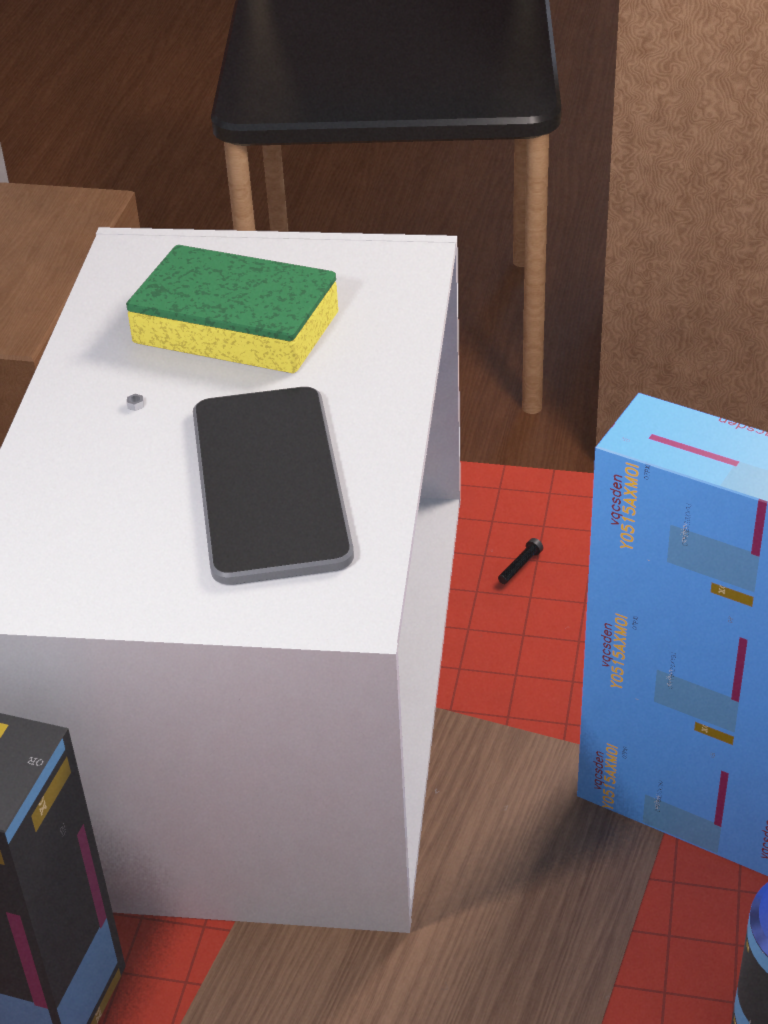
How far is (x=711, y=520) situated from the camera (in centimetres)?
86.9

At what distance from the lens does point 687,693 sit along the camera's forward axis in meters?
0.95

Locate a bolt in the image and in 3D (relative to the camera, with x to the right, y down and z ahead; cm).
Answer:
[521, 560], at (9.9, 3.5, 122.1)

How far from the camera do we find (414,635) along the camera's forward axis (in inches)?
46.01

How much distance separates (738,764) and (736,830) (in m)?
0.06

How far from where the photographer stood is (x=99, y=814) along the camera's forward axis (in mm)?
952

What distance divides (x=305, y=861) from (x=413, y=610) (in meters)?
0.27

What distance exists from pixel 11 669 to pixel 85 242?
1333mm

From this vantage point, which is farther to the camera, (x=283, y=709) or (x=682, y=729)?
(x=682, y=729)

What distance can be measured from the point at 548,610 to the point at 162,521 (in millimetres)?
365

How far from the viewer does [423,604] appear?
119.2 cm

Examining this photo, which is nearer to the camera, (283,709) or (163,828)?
(283,709)

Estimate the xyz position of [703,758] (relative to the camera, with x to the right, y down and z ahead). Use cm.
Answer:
(18.5, 14.3, 98.1)

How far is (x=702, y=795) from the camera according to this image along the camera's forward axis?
3.283 ft

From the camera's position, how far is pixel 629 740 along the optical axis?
39.61 inches

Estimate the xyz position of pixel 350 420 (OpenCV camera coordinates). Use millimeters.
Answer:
(-20, -53, 987)

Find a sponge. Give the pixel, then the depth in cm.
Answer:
(234, 308), 102.7 cm

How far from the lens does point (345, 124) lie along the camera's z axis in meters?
2.09

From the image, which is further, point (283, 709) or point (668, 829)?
point (668, 829)
